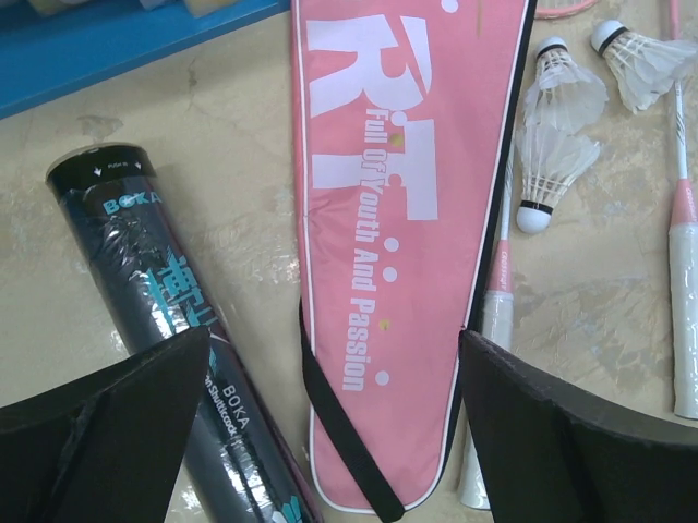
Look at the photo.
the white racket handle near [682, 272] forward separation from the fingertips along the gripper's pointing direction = 155 mm
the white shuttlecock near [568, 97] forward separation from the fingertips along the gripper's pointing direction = 258 mm
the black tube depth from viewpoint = 256 mm
